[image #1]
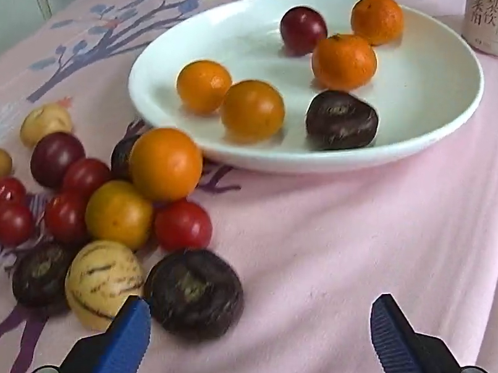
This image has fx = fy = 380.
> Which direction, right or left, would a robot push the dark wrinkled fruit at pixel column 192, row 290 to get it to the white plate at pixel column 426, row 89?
right
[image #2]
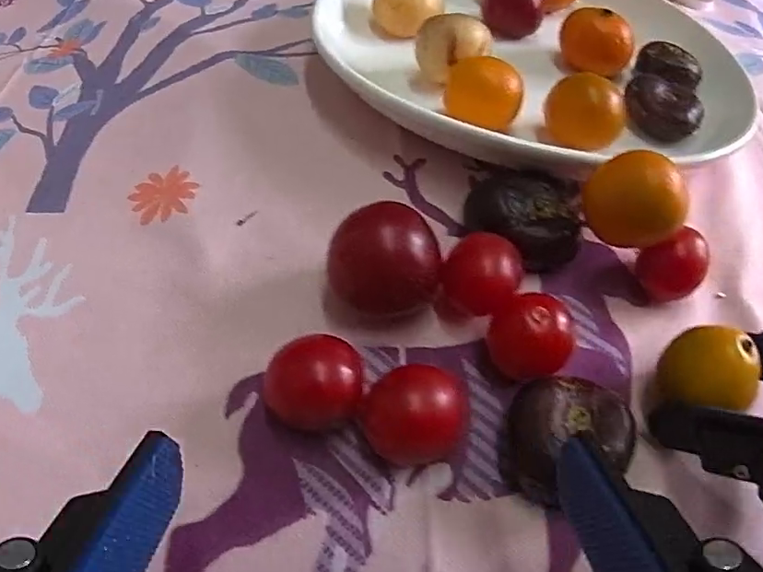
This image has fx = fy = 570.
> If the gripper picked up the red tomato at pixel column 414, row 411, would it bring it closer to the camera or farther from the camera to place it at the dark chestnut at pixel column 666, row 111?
farther
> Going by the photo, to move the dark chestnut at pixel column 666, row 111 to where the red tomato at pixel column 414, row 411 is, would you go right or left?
left
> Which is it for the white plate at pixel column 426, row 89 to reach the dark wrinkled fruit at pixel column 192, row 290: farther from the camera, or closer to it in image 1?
closer
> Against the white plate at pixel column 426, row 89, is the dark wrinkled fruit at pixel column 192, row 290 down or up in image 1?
down
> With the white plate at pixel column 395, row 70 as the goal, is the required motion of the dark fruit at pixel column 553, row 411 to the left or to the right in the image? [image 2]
left
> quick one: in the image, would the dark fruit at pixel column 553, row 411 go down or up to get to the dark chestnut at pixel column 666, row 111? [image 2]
up
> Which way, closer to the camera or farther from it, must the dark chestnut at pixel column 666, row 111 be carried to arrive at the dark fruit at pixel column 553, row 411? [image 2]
closer
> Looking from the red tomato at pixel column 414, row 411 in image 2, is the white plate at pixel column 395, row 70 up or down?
up
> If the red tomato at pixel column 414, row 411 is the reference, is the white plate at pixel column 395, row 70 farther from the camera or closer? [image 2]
farther
